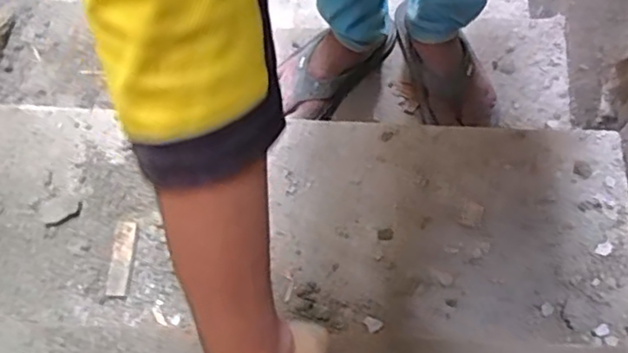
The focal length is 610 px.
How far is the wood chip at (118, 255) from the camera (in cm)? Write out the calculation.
Endpoints: (128, 220), (114, 298)
Physical span ≈ 8.7 cm
Span in the image = √((128 − 114)² + (298 − 220)²) = 79 px
Depth = focal length × physical span ÷ span in the image = 610 × 8.7 ÷ 79 = 67.2 cm
